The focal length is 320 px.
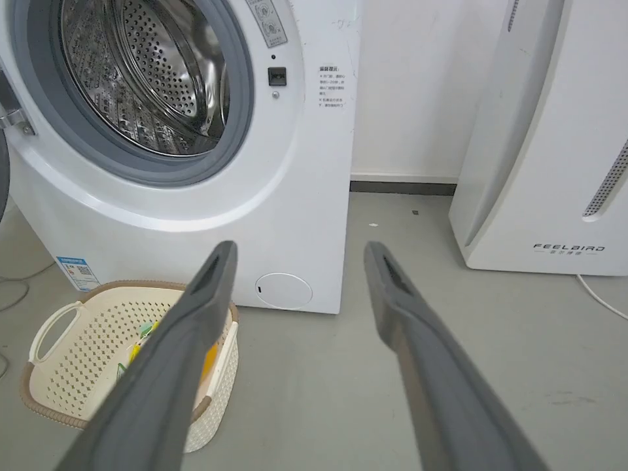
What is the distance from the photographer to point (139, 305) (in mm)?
596

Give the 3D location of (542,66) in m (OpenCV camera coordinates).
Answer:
(0.359, -0.266, 0.515)

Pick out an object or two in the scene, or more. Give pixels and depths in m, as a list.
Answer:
- white FEELAIR appliance (583, 144): 0.548 m
- white washing machine (184, 229): 0.553 m
- cream basket (67, 340): 0.506 m

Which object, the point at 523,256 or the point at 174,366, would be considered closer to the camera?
the point at 174,366

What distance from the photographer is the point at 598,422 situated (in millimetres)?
534

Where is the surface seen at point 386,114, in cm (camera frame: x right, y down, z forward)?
(19.7, -33.4, 89.4)

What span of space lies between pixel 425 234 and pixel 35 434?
37.18 inches

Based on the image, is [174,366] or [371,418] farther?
[371,418]

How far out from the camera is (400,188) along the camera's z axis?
3.404ft

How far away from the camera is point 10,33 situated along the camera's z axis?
1.261ft

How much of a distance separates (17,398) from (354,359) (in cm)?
64.2

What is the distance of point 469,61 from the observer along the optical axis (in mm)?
792

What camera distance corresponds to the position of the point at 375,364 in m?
0.621

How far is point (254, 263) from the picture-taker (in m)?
0.590

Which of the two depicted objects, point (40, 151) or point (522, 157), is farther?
point (522, 157)

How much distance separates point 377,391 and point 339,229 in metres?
0.301

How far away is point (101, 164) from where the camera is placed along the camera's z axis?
502mm

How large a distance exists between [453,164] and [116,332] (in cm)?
96.2
